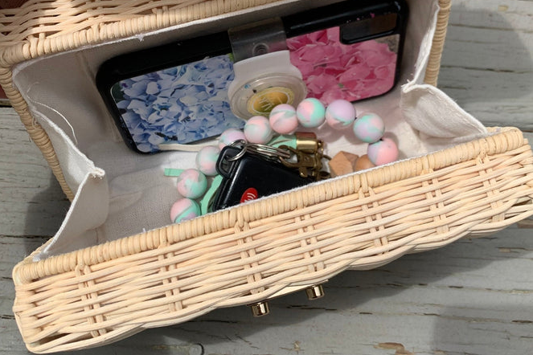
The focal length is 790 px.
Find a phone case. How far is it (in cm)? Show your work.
Location: (211, 71)
Opposite edges: (108, 108), (404, 30)
Apparent span = sqrt((404 - 108)^2 + (108 - 30)^2) = 306 px
Real span: about 14.2 cm
Depth = focal length * real span / apparent span = 790 * 14.2 / 306 = 36.7 cm
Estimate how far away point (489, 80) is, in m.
0.438
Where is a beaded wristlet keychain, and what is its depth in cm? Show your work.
Location: (286, 127)
Opposite edges: (178, 175), (381, 119)
Apparent span = sqrt((381 - 178)^2 + (175 - 119)^2) = 211 px
Real span: about 10.0 cm
Depth = focal length * real span / apparent span = 790 * 10.0 / 211 = 37.4 cm
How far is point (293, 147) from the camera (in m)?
0.381
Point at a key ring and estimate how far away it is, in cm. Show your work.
Location: (259, 151)
Opposite edges: (229, 144), (292, 153)
Apparent span = sqrt((292 - 229)^2 + (153 - 144)^2) = 64 px
Real span: about 3.0 cm
Depth = focal length * real span / apparent span = 790 * 3.0 / 64 = 37.0 cm
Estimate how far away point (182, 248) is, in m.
0.306
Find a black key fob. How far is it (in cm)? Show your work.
Location: (252, 177)
Opposite edges: (223, 180), (312, 178)
Apparent span = sqrt((312 - 223)^2 + (180 - 178)^2) = 89 px
Real span: about 4.1 cm
Depth = focal length * real span / apparent span = 790 * 4.1 / 89 = 36.4 cm
